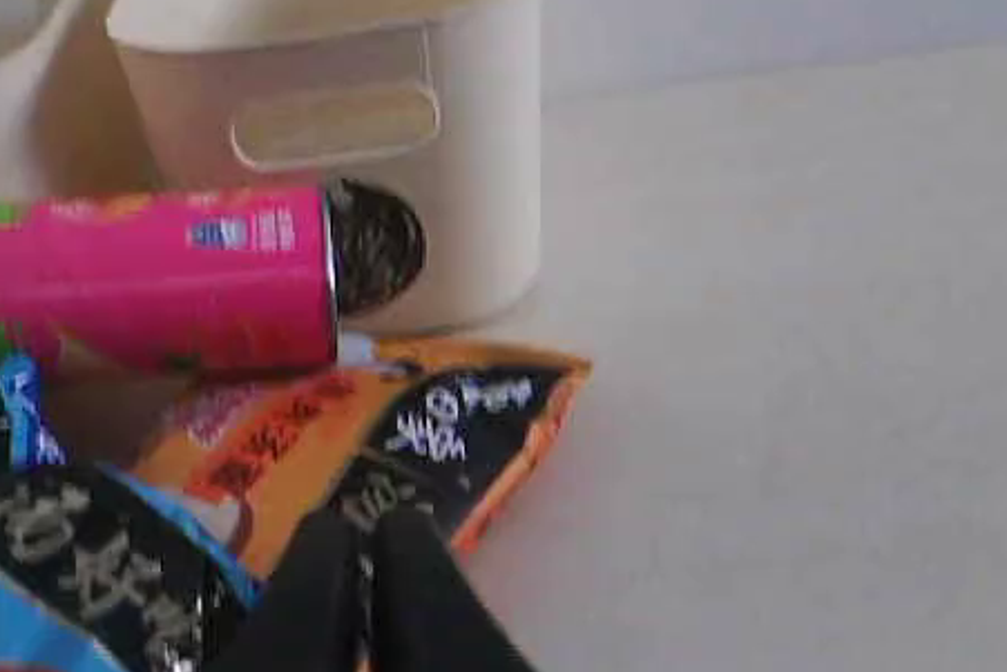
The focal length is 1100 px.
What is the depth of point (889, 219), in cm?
49.8
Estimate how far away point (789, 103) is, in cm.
61.1
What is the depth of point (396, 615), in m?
0.09
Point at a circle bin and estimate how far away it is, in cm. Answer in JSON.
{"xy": [391, 77], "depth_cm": 40.3}
